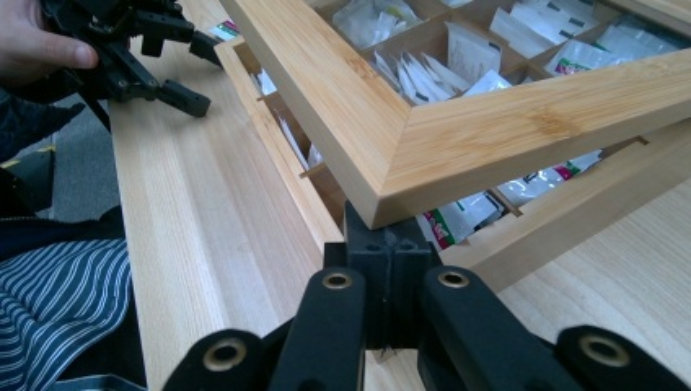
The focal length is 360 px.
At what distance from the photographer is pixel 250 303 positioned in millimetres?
221

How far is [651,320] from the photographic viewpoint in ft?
0.597

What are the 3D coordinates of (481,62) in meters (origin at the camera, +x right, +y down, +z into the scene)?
(0.085, -0.083, 0.220)

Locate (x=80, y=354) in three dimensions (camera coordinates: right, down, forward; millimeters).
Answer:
(-169, 102, 225)

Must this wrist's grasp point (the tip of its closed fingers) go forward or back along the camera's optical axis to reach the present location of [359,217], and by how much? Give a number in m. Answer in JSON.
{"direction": "back", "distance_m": 0.020}

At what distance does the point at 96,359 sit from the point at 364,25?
288 millimetres

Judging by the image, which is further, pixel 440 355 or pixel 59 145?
pixel 59 145

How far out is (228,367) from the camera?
0.052 m

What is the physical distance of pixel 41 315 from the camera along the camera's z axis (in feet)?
0.824

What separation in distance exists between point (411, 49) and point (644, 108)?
0.506 feet

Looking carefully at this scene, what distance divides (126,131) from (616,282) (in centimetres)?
40.1

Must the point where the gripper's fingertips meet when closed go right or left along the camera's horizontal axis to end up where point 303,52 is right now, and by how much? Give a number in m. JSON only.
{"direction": "left", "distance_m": 0.023}

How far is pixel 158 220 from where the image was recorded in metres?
0.269

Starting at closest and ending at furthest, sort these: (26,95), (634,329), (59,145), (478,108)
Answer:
(478,108)
(634,329)
(26,95)
(59,145)

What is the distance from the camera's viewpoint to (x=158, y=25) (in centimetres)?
31.6

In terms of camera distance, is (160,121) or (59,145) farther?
(59,145)

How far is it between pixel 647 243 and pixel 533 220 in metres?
0.117

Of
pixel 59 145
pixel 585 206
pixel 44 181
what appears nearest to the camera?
pixel 585 206

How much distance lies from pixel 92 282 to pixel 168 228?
7.3 centimetres

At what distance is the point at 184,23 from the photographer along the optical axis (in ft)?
1.076

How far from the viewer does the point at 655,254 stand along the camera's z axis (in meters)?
0.199

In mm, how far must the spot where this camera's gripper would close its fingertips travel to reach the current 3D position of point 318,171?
71

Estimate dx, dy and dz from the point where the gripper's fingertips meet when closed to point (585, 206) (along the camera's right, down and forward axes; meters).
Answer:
(0.094, -0.002, 0.038)

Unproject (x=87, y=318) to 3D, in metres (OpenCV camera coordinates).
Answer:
(-0.180, 0.086, 0.246)

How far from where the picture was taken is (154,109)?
34.6 cm

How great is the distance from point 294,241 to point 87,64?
215 mm
